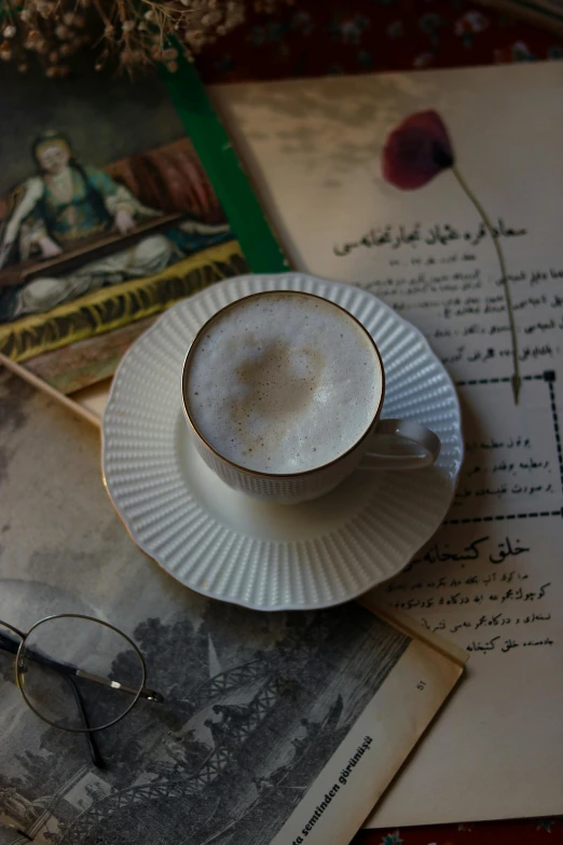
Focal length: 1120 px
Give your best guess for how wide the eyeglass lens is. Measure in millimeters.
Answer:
50
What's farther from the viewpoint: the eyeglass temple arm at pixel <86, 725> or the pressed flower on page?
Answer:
pressed flower on page
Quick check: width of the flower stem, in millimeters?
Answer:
2
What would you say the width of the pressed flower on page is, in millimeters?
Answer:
29
